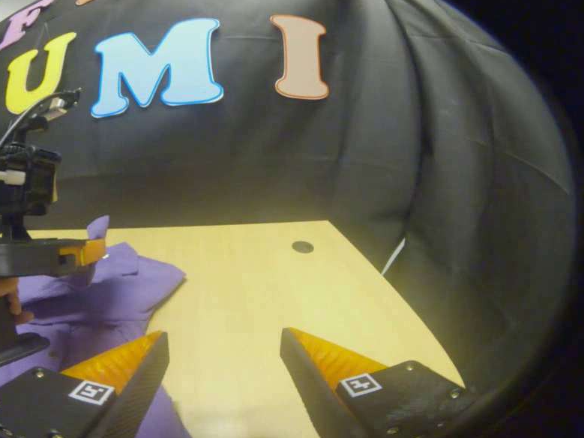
Relative to the camera, the garment at (98, 309) sits at a depth of 265 millimetres.
Between the garment at (98, 309) and the table at (263, 301), the distance is 278 millimetres.
Of the two, the table at (263, 301) and pixel (296, 141), the farther is pixel (296, 141).
In camera coordinates, pixel (360, 202) has a depth of 689 millimetres.
Of pixel (23, 301) and pixel (266, 146), the shallower in depth is pixel (23, 301).
